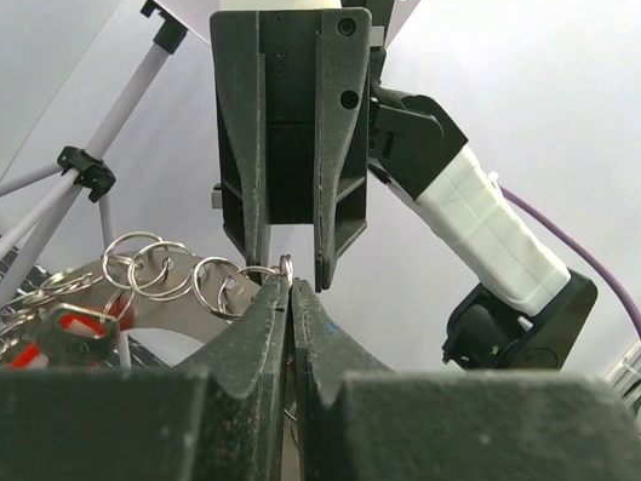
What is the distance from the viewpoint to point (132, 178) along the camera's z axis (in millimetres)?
787

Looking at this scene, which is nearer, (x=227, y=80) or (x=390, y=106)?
(x=227, y=80)

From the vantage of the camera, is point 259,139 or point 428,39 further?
point 428,39

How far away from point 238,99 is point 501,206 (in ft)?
0.84

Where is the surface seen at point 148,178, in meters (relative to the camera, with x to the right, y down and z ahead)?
(-0.291, -0.104, 0.785)

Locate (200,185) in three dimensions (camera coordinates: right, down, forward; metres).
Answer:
(-0.200, -0.091, 0.781)

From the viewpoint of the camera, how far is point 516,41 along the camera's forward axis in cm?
74.3

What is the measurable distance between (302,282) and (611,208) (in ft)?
2.55

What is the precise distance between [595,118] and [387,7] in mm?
591

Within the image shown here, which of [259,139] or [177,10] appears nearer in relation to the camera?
[259,139]

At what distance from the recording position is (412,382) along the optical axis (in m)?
0.03

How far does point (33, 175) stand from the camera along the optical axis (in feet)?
1.66

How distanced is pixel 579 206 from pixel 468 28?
330 millimetres

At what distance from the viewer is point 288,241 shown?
789mm

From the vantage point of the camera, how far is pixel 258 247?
0.578ft

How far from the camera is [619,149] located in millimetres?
750

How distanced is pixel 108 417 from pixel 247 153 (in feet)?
0.54

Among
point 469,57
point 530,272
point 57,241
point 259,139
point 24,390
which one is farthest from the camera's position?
point 57,241

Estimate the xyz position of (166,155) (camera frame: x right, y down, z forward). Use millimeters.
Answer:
(-258, -142, 779)

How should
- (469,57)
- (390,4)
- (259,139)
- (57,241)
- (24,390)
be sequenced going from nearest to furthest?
(24,390), (259,139), (390,4), (469,57), (57,241)

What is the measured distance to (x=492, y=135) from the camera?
759 mm

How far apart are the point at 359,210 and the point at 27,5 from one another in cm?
68.8

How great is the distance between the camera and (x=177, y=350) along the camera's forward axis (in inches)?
31.59
